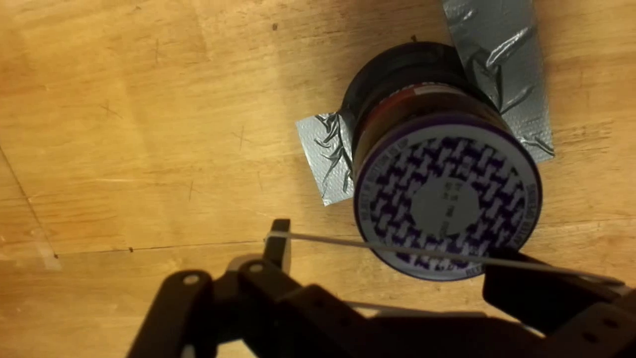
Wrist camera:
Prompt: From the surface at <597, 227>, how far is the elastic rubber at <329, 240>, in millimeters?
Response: About 196 millimetres

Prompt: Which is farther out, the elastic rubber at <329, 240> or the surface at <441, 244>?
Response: The elastic rubber at <329, 240>

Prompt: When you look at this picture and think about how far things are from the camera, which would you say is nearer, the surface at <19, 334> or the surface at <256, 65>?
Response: The surface at <256, 65>

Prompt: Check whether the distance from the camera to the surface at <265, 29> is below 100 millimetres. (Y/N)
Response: N

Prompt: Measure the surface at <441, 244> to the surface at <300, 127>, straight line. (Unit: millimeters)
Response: About 160 millimetres

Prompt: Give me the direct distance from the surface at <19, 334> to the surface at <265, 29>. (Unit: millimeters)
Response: About 440 millimetres

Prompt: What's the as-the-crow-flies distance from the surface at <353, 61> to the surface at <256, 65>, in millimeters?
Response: About 68 millimetres

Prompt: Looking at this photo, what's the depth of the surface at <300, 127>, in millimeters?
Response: About 269 millimetres

